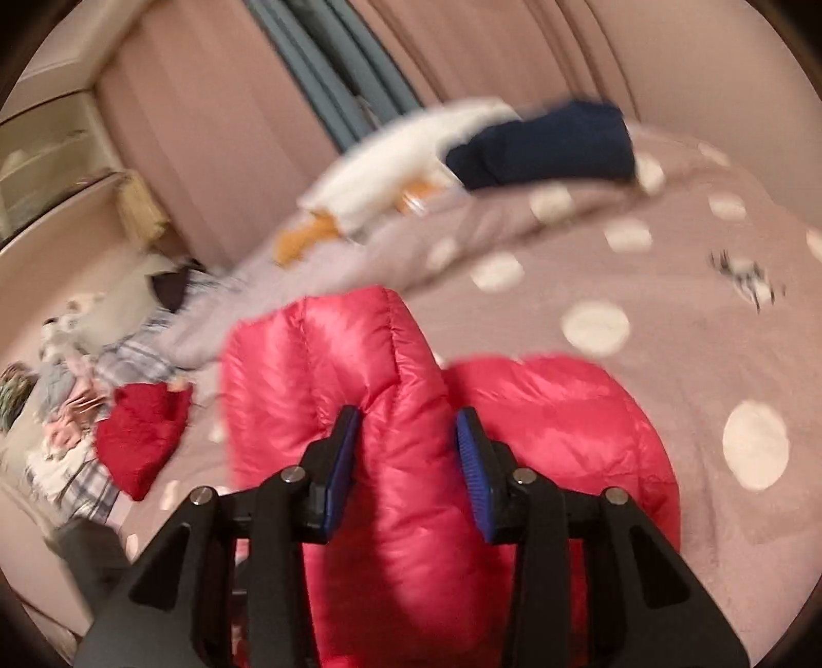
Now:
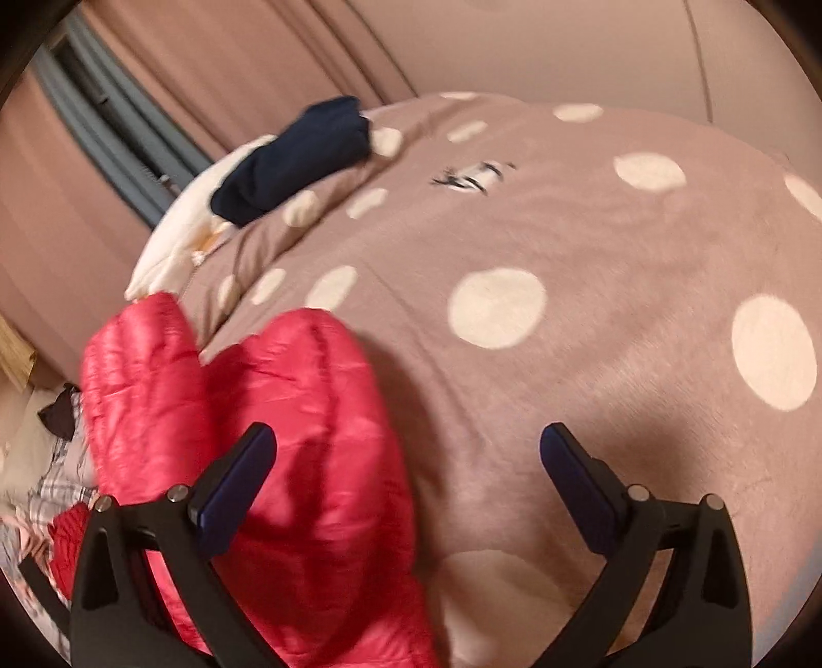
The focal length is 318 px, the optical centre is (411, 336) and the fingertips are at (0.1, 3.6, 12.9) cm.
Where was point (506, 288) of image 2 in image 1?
[766, 430]
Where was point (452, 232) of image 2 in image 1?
[727, 335]
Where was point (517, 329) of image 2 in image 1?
[766, 477]
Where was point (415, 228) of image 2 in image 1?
[691, 306]
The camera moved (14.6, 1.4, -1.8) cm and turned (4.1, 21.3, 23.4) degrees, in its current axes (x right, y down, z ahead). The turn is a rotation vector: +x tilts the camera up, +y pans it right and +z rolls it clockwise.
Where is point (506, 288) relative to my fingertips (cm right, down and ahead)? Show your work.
Match in image 1: (766, 430)
Lens distortion: too large to triangulate
Depth ≈ 21.0 cm
Right of the camera ≈ 6.5 cm
Down from the camera ≈ -3.3 cm
Offset = (right, down, depth) − fingertips = (6.5, -3.3, 21.0) − (0.1, 3.6, 12.9) = (6.4, -6.9, 8.1) cm
Would closing now pinch that exact spot? no
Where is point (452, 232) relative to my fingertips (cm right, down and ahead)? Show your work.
Match in image 1: (727, 335)
Lens distortion: too large to triangulate
Depth ≈ 27.9 cm
Right of the camera ≈ 3.7 cm
Down from the camera ≈ -9.6 cm
Offset = (right, down, depth) − fingertips = (3.7, -9.6, 27.9) − (0.1, 3.6, 12.9) = (3.6, -13.2, 15.0) cm
Would closing now pinch that exact spot? no
